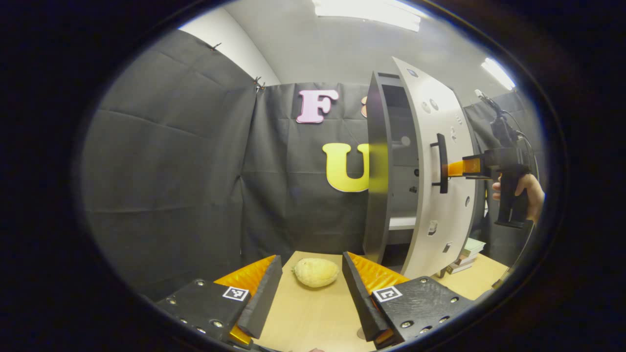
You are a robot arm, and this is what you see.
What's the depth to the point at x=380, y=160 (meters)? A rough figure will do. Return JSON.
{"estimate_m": 0.45}
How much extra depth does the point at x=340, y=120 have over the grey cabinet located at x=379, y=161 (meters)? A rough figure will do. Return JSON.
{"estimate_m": 0.41}
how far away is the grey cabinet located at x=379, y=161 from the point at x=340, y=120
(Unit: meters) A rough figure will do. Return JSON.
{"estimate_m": 0.53}
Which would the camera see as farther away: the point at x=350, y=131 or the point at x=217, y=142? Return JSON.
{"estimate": "point at x=350, y=131"}
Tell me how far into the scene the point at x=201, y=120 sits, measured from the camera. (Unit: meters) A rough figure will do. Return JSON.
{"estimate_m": 0.60}
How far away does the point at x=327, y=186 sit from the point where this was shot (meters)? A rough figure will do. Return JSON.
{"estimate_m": 0.80}
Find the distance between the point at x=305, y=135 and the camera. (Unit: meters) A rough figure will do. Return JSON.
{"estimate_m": 0.88}
